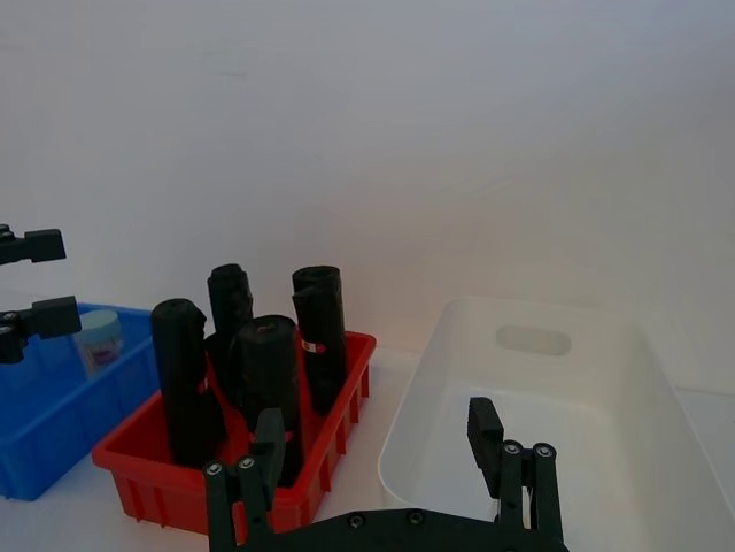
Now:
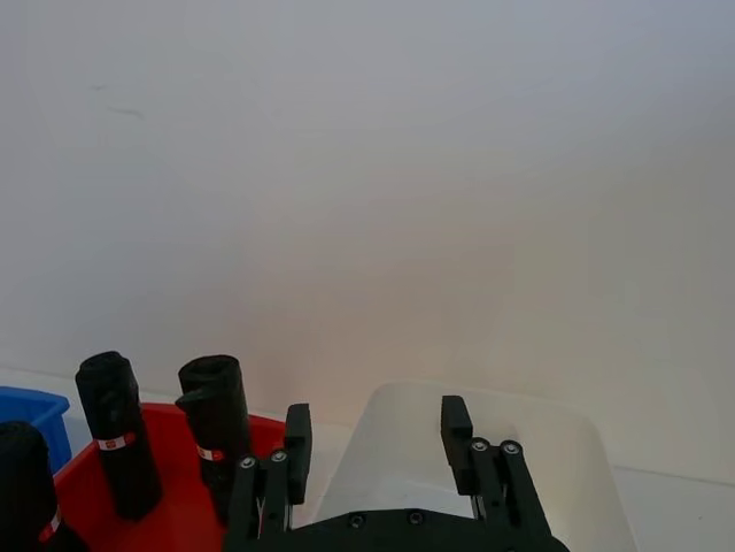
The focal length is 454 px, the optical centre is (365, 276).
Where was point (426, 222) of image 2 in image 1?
[492, 162]
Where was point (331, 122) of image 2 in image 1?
[412, 77]
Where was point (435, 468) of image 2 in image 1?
[497, 377]
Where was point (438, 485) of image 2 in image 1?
[498, 392]
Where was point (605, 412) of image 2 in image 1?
[648, 333]
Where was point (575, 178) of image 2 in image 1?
[625, 119]
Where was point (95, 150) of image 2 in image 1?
[205, 108]
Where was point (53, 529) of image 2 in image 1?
[205, 386]
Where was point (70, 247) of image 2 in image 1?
[177, 195]
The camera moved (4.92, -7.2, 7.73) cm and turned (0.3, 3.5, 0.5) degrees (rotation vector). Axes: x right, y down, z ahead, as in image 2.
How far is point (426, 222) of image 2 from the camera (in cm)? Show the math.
In image 1: (492, 162)
Lens distortion: small
Corrected for the turn = (492, 162) rotated by (-0.3, -3.5, -0.5) degrees = (461, 165)
Disparity in y = 165 - 222 = -57 px
Pixels from centre = 165 - 276 = -111 px
Depth = (focal length × move down - pixels from centre × move ahead) / disparity = (454 × (-7.2) - (-111) × 7.73) / (-57) = (-3268.8 - (-858.03)) / (-57) = -2410.77 / (-57) = 42.3 cm
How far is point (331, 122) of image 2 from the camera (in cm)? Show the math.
In image 1: (412, 77)
Lens distortion: small
Corrected for the turn = (412, 77) rotated by (-0.3, -3.5, -0.5) degrees = (382, 80)
Disparity in x = 382 - 331 = 51 px
Pixels from centre = 382 - 365 = 17 px
Depth = (focal length × move right - pixels from centre × move ahead) / disparity = (454 × 4.92 - 17 × 7.73) / 51 = (2233.68 - 131.41) / 51 = 2102.27 / 51 = 41.2 cm
